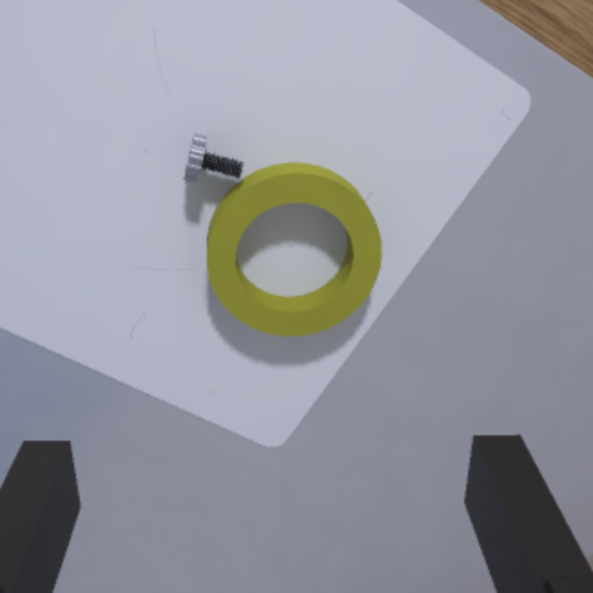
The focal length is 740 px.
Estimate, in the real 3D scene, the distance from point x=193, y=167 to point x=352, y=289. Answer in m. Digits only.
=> 0.13
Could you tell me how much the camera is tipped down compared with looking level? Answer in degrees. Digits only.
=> 63
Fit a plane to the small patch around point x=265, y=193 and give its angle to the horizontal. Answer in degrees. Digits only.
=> 1
